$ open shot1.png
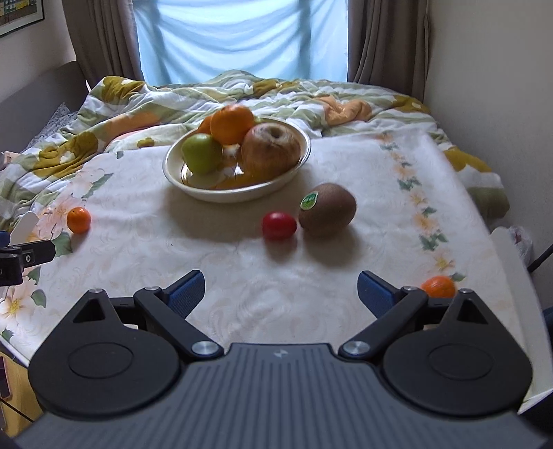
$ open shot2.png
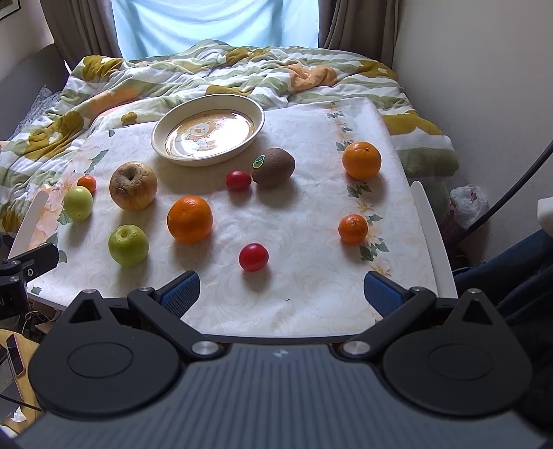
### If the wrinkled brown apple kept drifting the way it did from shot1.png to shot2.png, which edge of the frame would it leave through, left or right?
left

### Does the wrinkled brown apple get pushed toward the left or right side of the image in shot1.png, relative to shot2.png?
right

